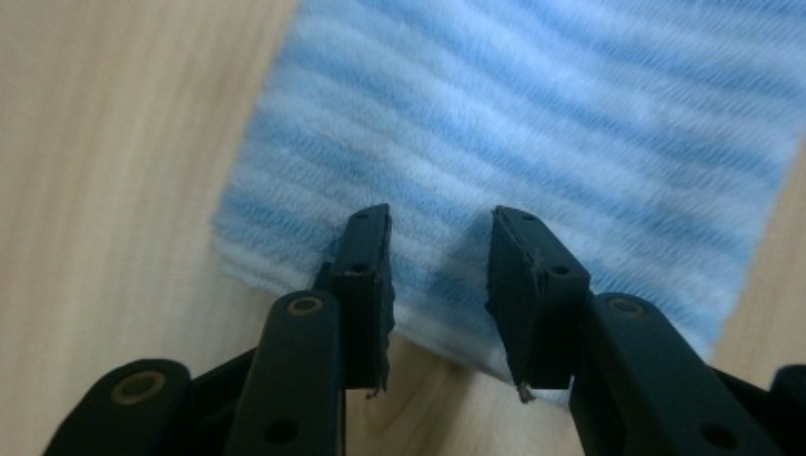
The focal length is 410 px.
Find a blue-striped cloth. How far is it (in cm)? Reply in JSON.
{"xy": [533, 143], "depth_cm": 11.4}
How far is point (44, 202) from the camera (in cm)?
13.4
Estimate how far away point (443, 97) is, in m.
0.108
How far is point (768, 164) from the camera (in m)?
0.126
